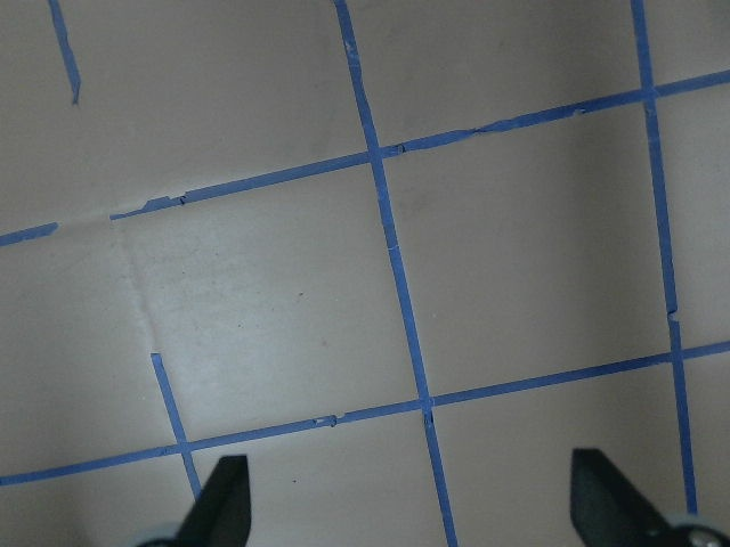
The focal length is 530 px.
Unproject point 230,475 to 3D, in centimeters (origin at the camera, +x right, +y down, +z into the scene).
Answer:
(-3.4, 5.1, 13.3)

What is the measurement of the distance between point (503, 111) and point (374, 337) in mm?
235

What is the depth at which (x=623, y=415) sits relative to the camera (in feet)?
1.675

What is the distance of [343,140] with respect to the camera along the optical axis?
0.469 meters

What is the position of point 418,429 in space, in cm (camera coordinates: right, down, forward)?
(5.0, 15.3, 52.1)

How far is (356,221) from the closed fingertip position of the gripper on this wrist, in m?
0.340

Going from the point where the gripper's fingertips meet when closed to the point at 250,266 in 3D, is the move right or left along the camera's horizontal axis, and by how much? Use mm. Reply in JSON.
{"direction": "left", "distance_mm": 121}

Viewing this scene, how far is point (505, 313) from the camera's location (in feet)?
1.622

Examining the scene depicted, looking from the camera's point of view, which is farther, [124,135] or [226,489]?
[124,135]

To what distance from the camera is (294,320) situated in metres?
0.504

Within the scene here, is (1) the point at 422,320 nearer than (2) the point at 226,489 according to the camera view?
No

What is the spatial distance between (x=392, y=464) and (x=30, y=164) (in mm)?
445

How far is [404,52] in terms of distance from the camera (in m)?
0.452

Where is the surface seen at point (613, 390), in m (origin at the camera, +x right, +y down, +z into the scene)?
(0.234, 0.112, 0.506)

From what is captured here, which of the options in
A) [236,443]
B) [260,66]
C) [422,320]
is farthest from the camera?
[236,443]

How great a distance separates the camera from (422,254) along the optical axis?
48.6 centimetres

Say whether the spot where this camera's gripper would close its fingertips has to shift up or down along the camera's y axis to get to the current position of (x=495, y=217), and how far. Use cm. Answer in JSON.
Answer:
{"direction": "up", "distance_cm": 10.8}

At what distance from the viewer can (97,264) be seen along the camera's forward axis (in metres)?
0.501

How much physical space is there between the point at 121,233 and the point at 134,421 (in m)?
0.190

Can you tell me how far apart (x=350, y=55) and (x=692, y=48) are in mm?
287

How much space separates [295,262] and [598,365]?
0.301 meters

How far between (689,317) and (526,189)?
0.195m

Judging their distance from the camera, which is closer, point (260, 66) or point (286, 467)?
point (260, 66)

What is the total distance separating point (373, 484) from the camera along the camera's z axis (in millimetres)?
536

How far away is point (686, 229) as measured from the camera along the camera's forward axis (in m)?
0.473

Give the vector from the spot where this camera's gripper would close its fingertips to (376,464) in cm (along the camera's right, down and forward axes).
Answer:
(-0.2, 13.4, 37.1)

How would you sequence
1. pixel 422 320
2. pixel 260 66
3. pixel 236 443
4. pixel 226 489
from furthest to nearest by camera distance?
pixel 236 443, pixel 422 320, pixel 260 66, pixel 226 489
